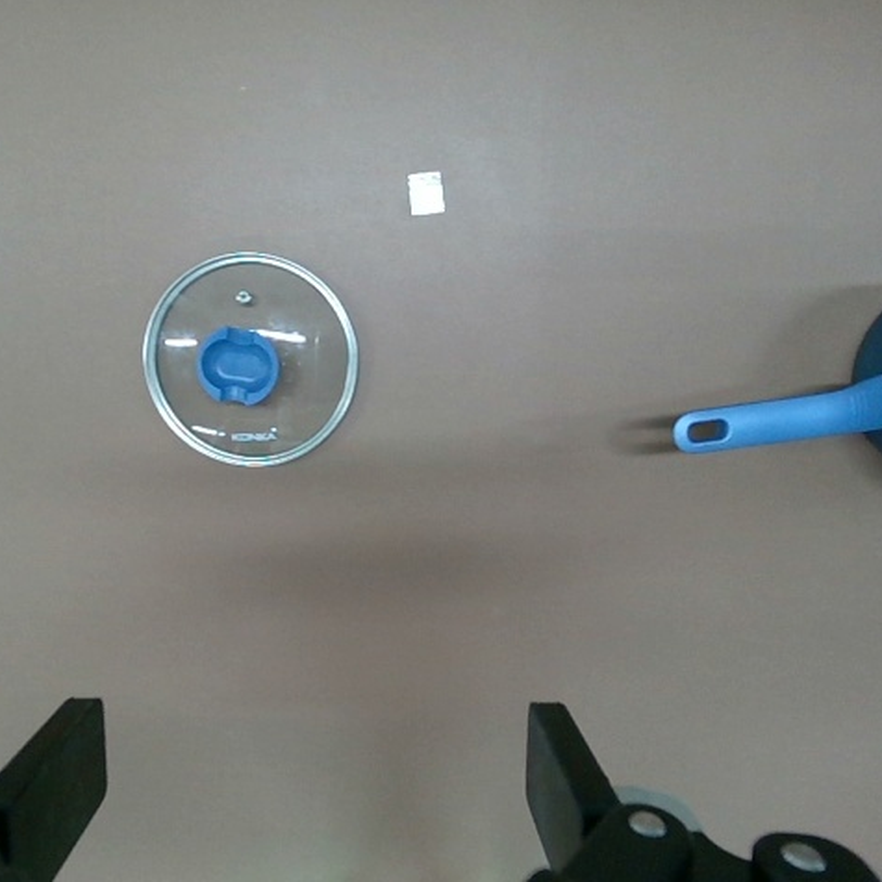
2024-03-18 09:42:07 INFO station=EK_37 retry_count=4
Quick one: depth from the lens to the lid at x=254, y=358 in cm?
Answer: 54.6
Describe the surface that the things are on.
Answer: They are on a plain, smooth, greyish-brown surface.
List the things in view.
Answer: Glass lid, small white square, blue-handled cookware, black gripper fingers
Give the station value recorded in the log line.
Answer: The station value is EK_37.
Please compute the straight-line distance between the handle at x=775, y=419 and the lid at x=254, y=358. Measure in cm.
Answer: 37.7
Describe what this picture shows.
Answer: A round glass lid with a blue knob, a small white square and a piece of cookware with a blue handle, partly out of frame, are on a plain surface, with black gripper fingers at the bottom edge.
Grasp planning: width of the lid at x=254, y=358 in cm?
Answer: 17.1
